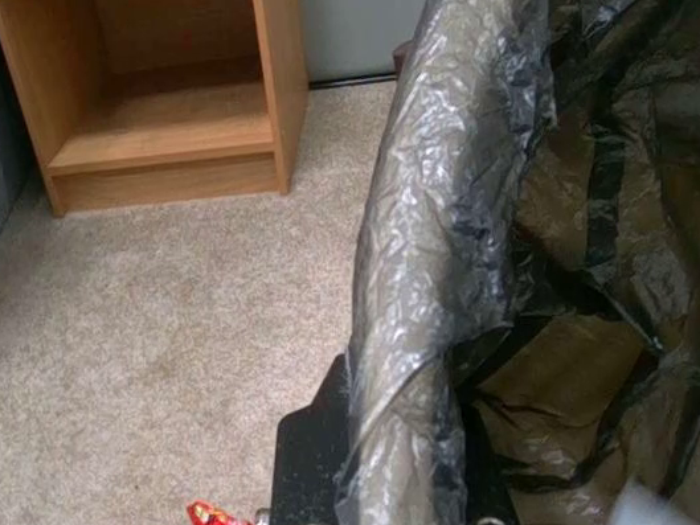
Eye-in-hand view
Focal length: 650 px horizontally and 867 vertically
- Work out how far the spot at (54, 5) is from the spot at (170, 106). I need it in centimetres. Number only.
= 20.4
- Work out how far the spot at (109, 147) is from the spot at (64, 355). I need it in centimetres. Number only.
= 31.4
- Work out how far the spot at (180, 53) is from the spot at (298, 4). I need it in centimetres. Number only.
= 23.0
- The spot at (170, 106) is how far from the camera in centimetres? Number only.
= 107.1
